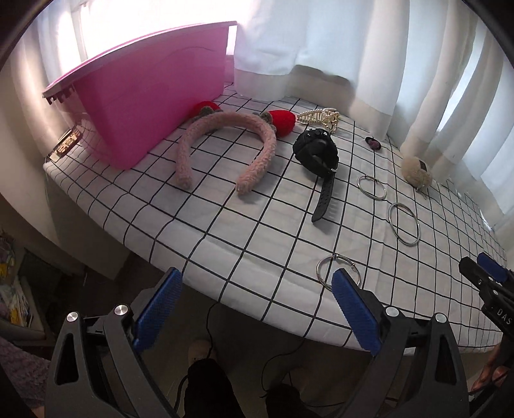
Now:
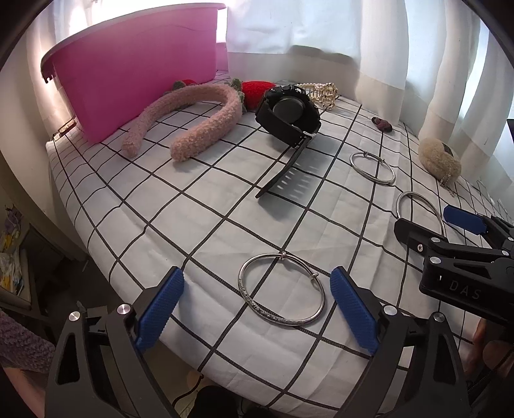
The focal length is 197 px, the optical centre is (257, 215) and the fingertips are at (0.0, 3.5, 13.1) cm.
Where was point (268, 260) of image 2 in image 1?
[328, 260]
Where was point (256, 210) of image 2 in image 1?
[314, 230]
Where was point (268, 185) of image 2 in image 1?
[319, 213]
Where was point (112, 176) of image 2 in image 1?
[176, 208]
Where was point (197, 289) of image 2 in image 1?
[295, 286]
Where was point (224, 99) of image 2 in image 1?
[256, 130]
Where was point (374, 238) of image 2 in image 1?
[378, 238]
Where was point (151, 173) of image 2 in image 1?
[221, 205]
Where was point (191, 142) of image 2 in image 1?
[254, 179]
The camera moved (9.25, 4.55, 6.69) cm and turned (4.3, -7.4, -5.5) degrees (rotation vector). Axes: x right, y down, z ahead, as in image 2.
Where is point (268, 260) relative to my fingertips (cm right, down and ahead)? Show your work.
Match in image 1: (328, 260)
Lens distortion: too large to triangulate
Depth by eye ≈ 12.3 cm
Right of the camera = (x − centre x) × depth / focal length = (268 − 257) × 12.3 / 197 = 0.7 cm
Down from the camera = (y − centre y) × depth / focal length = (260 − 215) × 12.3 / 197 = 2.8 cm
Offset = (right, down, depth) − fingertips = (0.7, 2.8, 12.3) − (0.0, 3.5, 13.1) = (0.7, -0.7, -0.8) cm
Between the fingers? yes
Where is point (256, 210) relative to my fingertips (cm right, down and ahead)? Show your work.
Match in image 1: (314, 230)
Lens distortion: small
With the camera's turn undone = (314, 230) rotated by (-4.3, 7.4, 5.5) degrees = (341, 253)
Disparity in x = 341 − 256 = 85 px
Pixels from centre = 341 − 257 = 84 px
Depth = (focal length × move right − pixels from centre × move ahead) / disparity = (197 × 9.25 − 84 × 6.69) / 85 = (1822.25 − 561.96) / 85 = 1260.29 / 85 = 14.8 cm
Right of the camera = (x − centre x) × depth / focal length = (256 − 257) × 14.8 / 197 = -0.1 cm
Down from the camera = (y − centre y) × depth / focal length = (210 − 215) × 14.8 / 197 = -0.4 cm
Offset = (right, down, depth) − fingertips = (-0.1, -0.4, 14.8) − (0.0, 3.5, 13.1) = (-0.1, -3.9, 1.7) cm
Between the fingers? no
